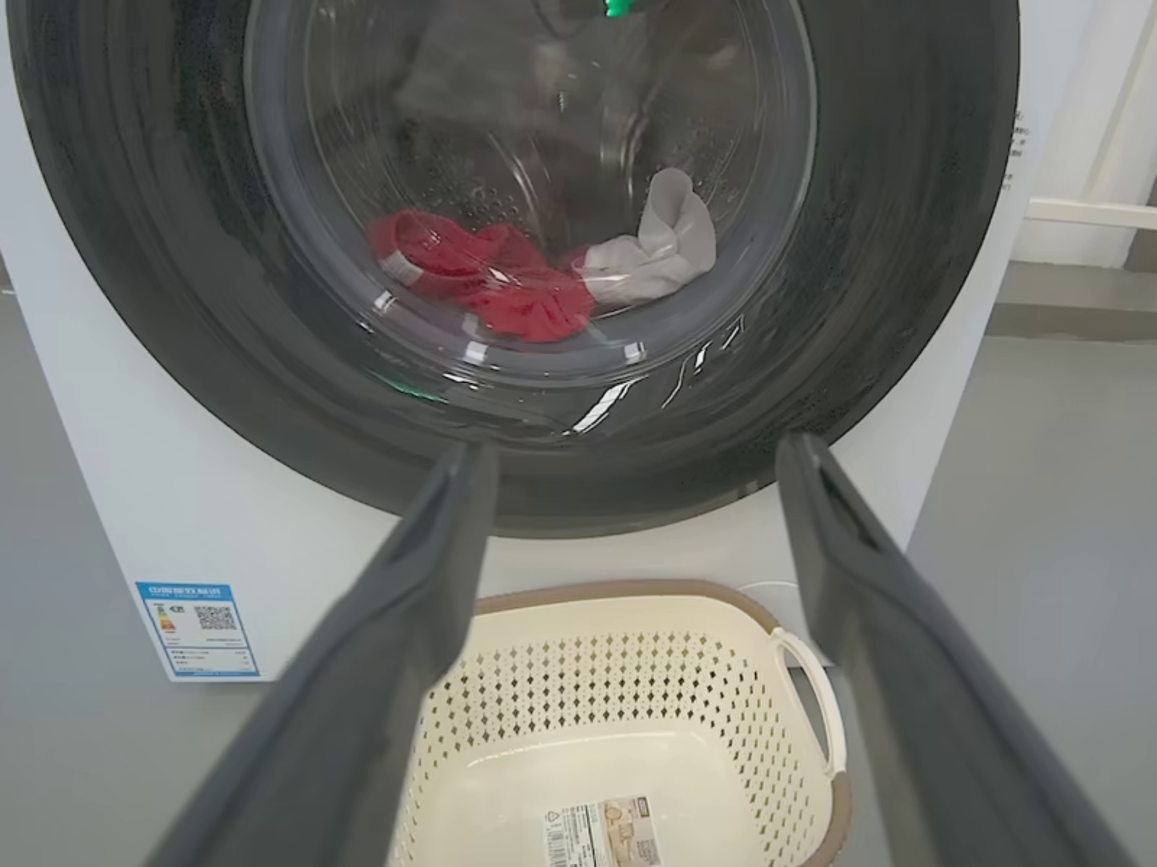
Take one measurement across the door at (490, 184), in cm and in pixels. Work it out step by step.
Real size ≈ 44.5 cm
Edges: (48, 184), (1000, 184)
Size in pixels = 1000 - 48 = 952 px
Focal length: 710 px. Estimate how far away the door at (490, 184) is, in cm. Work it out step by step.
Depth = focal length · real size / size in pixels = 710 · 44.5 / 952 = 33.2 cm
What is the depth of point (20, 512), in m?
0.651
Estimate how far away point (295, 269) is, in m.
0.378
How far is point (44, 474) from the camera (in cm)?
70.0
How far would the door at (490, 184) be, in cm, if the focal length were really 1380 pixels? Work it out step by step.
Depth = focal length · real size / size in pixels = 1380 · 44.5 / 952 = 64.5 cm
